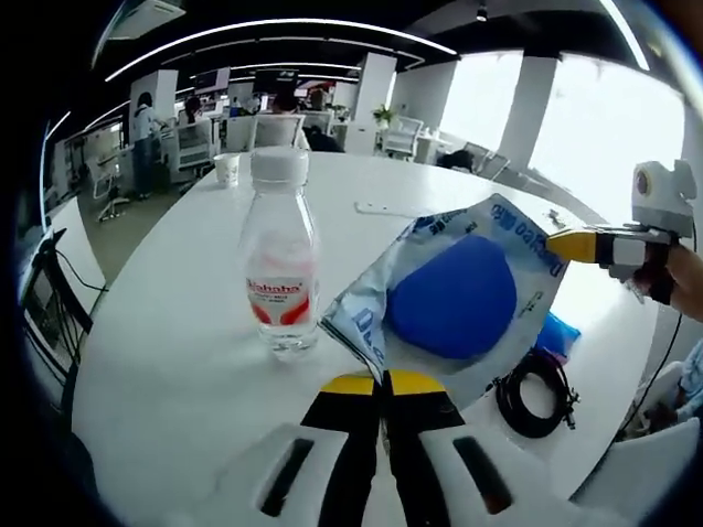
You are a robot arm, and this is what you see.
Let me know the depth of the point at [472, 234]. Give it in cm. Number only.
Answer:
17.4
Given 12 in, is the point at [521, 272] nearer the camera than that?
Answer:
Yes
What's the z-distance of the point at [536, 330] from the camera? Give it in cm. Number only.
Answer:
14.0
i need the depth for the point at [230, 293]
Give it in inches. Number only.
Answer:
10.2
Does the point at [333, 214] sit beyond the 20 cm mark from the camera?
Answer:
Yes
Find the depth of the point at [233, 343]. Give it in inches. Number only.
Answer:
8.2
